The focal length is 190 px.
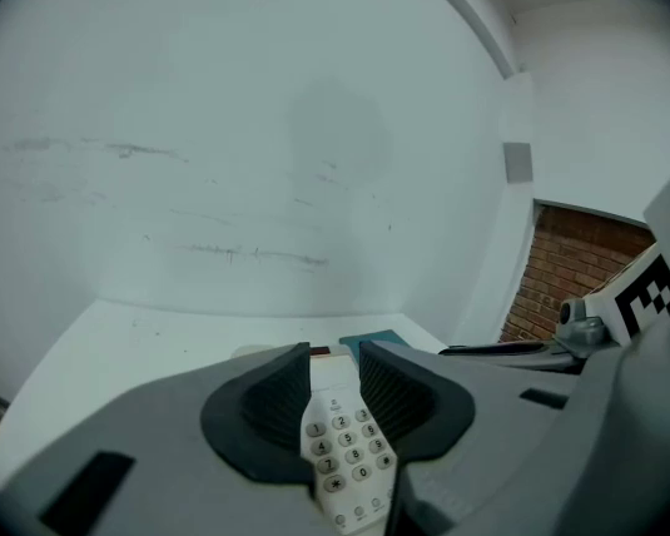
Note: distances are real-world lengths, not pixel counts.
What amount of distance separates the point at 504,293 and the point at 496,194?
1.762ft

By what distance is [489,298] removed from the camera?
906 millimetres

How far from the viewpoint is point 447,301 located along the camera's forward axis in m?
0.791

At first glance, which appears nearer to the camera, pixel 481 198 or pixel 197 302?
pixel 197 302

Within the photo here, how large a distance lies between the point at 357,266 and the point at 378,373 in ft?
1.243

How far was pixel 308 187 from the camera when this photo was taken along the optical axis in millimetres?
349

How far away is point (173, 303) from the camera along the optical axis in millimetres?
297

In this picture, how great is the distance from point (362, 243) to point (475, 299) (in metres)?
0.934

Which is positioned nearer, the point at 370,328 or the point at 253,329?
the point at 253,329

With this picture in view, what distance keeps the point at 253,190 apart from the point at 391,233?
0.354 m

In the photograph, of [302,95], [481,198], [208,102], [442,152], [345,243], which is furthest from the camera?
[481,198]

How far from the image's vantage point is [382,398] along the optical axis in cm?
9.6

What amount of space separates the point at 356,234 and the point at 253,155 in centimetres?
27.5

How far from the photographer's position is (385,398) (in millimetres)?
93

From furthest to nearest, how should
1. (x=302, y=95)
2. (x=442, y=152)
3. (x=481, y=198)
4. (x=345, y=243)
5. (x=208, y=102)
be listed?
(x=481, y=198)
(x=442, y=152)
(x=345, y=243)
(x=302, y=95)
(x=208, y=102)

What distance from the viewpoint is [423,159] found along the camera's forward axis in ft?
1.513

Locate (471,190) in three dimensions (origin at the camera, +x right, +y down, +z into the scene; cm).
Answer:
(55.3, -30.0, 62.9)

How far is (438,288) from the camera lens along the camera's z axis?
708 millimetres

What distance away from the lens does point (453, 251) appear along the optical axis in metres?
0.680

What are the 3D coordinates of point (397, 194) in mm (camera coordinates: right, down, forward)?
(164, -189, 457)

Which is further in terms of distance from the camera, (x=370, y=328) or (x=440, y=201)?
(x=440, y=201)

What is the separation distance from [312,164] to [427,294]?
1.990 ft

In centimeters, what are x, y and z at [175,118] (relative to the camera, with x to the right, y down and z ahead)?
(-26.2, -24.1, 19.7)
